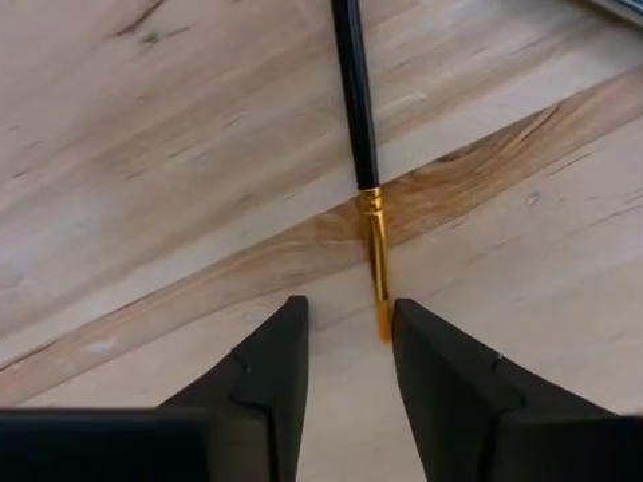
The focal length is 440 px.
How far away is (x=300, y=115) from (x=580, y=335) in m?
0.075

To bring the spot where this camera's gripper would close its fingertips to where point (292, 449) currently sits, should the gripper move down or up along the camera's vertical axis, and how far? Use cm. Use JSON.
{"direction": "down", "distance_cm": 1.9}

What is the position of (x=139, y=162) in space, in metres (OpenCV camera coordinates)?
(-0.032, -0.014, 0.075)

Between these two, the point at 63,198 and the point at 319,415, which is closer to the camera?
the point at 63,198

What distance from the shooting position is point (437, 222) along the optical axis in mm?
81

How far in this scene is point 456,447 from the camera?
2.54 inches

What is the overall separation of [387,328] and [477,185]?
1.36 inches

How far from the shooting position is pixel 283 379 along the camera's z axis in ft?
0.221

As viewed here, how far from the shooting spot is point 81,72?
0.223 feet

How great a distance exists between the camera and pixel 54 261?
0.273ft

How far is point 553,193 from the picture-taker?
0.079m

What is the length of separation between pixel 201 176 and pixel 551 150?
6.1 cm

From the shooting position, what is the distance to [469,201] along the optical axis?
3.12 inches

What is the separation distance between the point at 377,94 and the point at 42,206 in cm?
6.3

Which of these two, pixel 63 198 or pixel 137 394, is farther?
pixel 137 394

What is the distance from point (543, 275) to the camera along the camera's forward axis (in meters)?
0.086

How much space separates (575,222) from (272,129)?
58mm

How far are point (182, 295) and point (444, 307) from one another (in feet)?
0.175

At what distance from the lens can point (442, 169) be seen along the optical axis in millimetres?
76

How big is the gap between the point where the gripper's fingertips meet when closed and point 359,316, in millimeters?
20

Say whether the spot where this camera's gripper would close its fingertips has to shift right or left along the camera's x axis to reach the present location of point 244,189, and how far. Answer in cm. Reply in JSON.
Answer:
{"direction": "left", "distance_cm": 2.0}

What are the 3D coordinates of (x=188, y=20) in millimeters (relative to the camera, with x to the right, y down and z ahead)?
(-20, -33, 65)

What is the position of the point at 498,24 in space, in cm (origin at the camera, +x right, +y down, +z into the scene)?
(2.7, -3.3, 6.6)

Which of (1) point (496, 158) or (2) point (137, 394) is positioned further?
(2) point (137, 394)

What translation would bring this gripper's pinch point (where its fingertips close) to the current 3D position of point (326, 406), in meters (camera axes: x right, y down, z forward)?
(-0.006, 0.019, -0.008)
